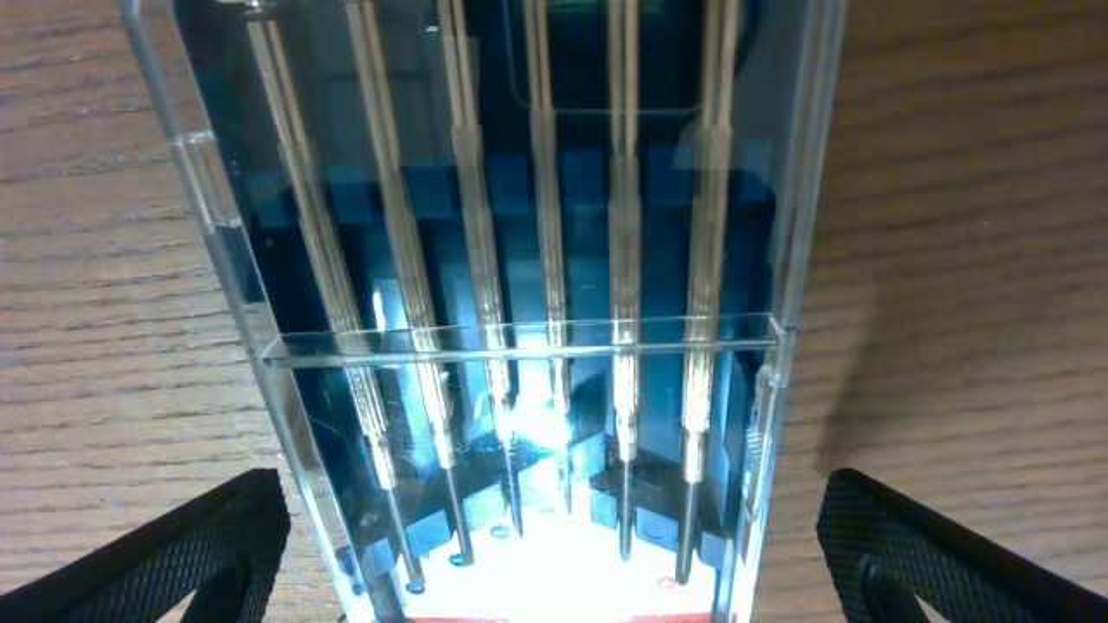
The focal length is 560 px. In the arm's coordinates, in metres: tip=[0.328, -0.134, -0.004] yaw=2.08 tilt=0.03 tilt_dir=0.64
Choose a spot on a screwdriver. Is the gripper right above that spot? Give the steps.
Screwdriver: at (317, 225)
Spot straight below the gripper: (547, 502)
Offset right in the image: about -0.030 m
Offset up in the image: about 0.050 m
Image right, in the arm's axes = (cos(yaw), sin(yaw)) = (cos(2.08), sin(2.08)) = (-0.487, 0.873)
Image up, in the arm's axes = (-sin(yaw), cos(yaw)) = (-0.873, -0.487)
Move = offset right * image right + offset up * image up = -0.030 * (-0.487, 0.873) + 0.050 * (-0.873, -0.487) = (-0.029, -0.051) m
New position = tip + move = (0.328, -0.134) + (-0.029, -0.051) = (0.299, -0.185) m
Length of the move = sqrt((-0.029)^2 + (-0.051)^2) = 0.059 m
Lined up (within 0.02 m)? 0.059 >= 0.02, so no
